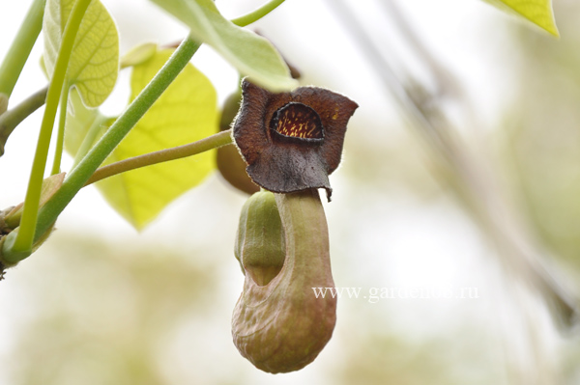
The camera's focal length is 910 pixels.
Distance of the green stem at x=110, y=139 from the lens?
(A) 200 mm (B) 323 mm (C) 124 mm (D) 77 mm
A

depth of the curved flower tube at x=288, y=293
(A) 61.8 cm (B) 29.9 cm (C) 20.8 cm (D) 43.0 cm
C

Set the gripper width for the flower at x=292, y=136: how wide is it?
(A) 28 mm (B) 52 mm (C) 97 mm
A

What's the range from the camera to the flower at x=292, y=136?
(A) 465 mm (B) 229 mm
B

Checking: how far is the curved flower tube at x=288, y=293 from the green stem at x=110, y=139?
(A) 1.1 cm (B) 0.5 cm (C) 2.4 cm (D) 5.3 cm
D

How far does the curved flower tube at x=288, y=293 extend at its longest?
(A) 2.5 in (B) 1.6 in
B

